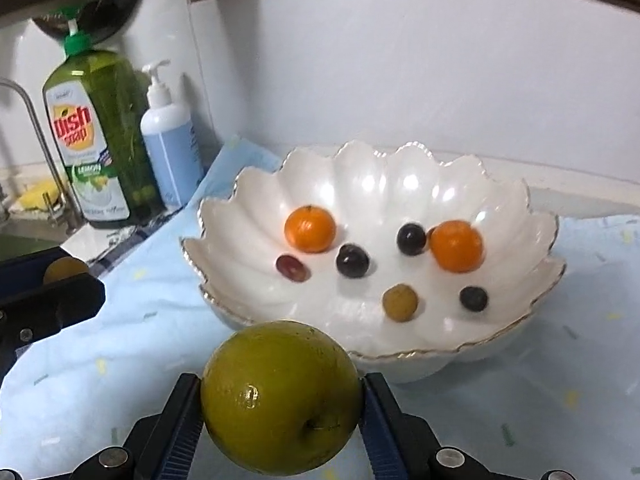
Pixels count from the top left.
To tow the brown fruit at pixel (67, 269) over to the green apple, which way should the robot drag it, left or right?
Answer: right
Using top-left origin pixel coordinates, which of the green apple or the brown fruit at pixel (67, 269) has the minimum vertical coordinate?
Answer: the brown fruit
Suppose you list the objects from nearest to farthest relative to the camera. Is the brown fruit at pixel (67, 269) listed later than the green apple?
Answer: yes
Which direction, left or right, in the image should the brown fruit at pixel (67, 269) be carried to place it onto the green apple?
Answer: right
If the green apple were perfectly sharp in this shot, would any blur on the brown fruit at pixel (67, 269) come from it being in front of the focus or behind the focus?
Answer: behind the focus
